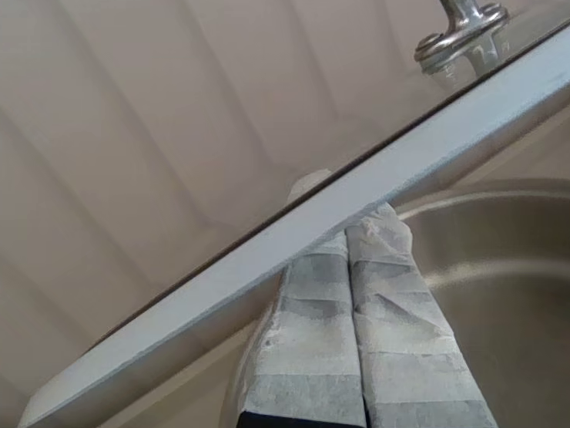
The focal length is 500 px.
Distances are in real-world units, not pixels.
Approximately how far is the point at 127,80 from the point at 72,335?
0.229 meters

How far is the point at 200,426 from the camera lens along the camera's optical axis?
0.444 meters

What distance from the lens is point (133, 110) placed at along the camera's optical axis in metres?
0.361

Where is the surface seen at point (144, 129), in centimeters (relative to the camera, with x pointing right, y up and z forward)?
(-10.2, 6.2, 37.1)

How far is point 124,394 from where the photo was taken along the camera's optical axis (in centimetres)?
48.9

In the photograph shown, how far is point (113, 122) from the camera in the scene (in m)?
0.360

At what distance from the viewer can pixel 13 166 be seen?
1.143 feet

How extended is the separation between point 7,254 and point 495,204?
0.365m

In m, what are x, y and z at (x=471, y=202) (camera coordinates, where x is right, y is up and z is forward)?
(0.139, 0.009, 0.369)

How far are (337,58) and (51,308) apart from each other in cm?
30.9

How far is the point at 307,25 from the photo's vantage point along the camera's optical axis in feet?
1.240

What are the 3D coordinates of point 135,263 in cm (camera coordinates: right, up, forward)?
(-12.6, -4.2, 42.6)

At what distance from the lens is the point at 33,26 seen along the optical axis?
0.313 meters

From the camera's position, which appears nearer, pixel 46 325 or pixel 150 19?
pixel 150 19

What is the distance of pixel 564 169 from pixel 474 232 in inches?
6.48

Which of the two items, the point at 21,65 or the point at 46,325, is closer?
the point at 21,65

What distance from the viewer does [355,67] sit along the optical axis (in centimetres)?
40.9

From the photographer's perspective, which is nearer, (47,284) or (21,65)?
(21,65)

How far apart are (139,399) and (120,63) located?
0.322 m

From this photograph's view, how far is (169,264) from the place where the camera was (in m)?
0.440

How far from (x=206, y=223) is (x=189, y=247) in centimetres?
2.7
